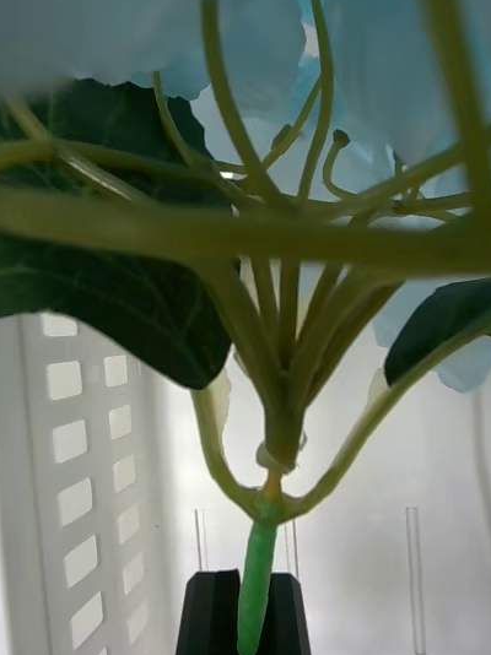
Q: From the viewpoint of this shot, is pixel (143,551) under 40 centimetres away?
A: yes
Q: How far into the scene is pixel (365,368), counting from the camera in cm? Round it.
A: 24
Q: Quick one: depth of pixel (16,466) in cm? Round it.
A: 16
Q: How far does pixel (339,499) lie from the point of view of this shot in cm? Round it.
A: 24
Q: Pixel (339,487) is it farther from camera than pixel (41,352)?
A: yes
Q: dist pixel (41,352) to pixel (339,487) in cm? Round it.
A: 16
